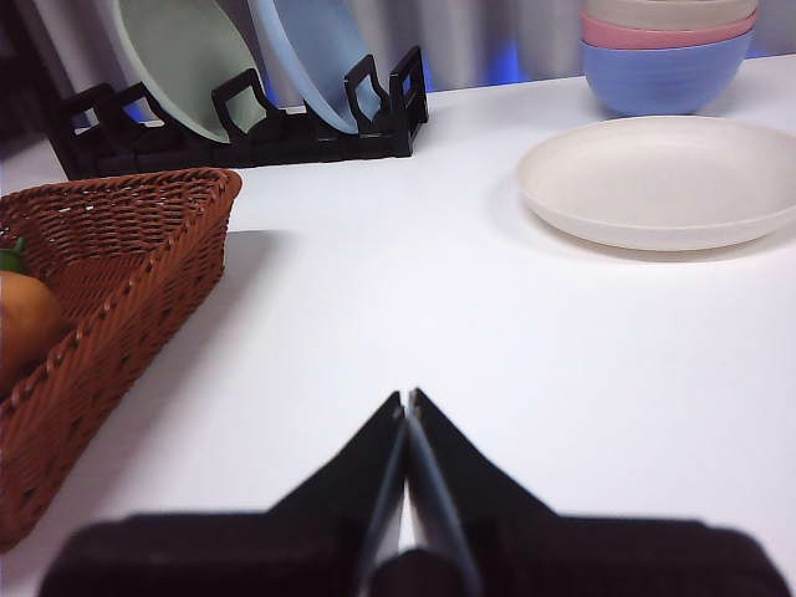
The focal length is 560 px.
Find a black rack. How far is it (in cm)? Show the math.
Pixel: (120, 146)
Opposite edges: (52, 144), (425, 99)
Apparent size = sqrt((425 - 52)^2 + (144 - 99)^2) = 376 px
True size: about 42.6 cm
Distance = focal length * true size / apparent size = 560 * 42.6 / 376 = 63.4 cm
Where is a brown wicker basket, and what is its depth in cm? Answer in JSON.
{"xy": [126, 248], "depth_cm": 43.0}
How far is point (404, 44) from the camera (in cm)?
74.3
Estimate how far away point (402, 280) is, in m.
0.377
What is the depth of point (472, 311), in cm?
33.5
